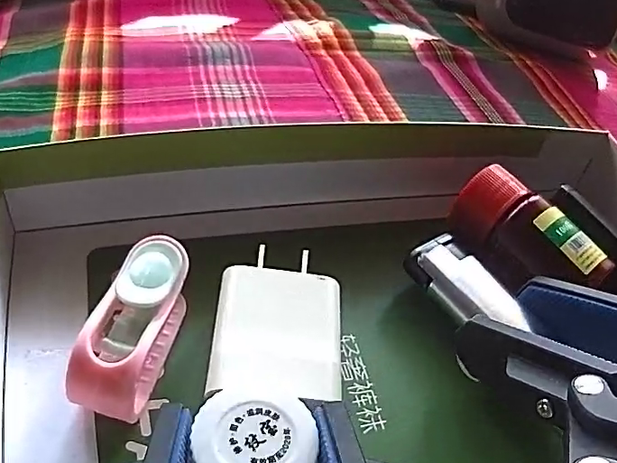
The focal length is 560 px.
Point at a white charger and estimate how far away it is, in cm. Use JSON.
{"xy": [277, 336], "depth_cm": 13.6}
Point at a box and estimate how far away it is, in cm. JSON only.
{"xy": [250, 169], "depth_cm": 17.6}
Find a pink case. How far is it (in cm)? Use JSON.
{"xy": [128, 336], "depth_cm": 13.3}
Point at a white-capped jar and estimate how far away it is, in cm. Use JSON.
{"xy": [250, 453], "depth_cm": 10.9}
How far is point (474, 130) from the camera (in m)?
0.185
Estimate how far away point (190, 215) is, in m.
0.181
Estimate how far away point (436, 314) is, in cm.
17.0
